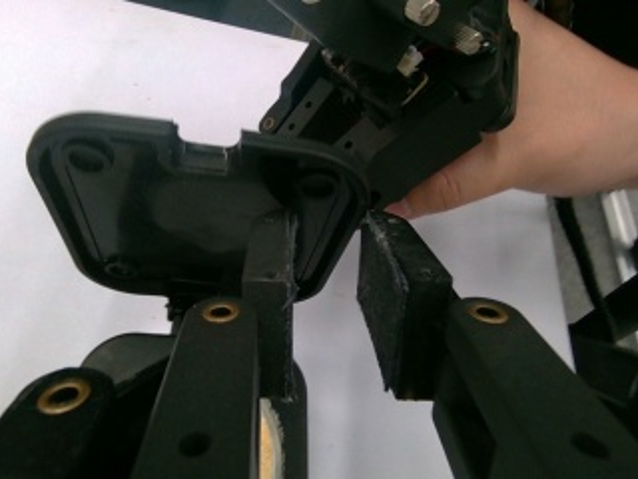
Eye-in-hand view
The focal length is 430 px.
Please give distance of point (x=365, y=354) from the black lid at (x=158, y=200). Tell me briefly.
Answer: Around 0.179 meters.
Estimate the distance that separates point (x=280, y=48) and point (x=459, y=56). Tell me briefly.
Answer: Straight line: 0.237 meters.
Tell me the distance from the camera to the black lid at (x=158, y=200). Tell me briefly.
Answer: About 0.085 meters from the camera.
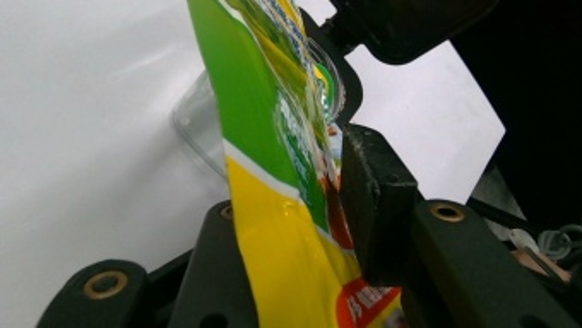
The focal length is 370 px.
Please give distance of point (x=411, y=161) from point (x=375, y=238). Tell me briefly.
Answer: Around 0.288 meters.
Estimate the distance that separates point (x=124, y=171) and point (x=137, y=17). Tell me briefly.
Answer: Straight line: 0.103 meters.
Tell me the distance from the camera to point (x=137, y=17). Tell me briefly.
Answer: About 0.236 meters from the camera.
